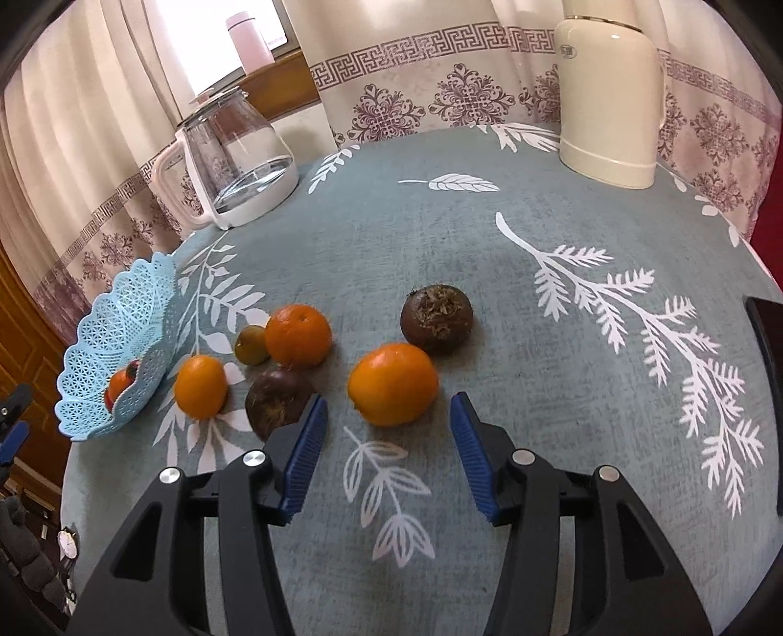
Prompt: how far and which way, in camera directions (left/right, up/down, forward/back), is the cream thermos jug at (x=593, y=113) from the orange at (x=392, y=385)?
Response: 20.2 cm to the right, then 23.5 cm up, then 6.4 cm forward

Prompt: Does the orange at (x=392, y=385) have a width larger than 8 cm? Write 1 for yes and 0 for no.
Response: 0

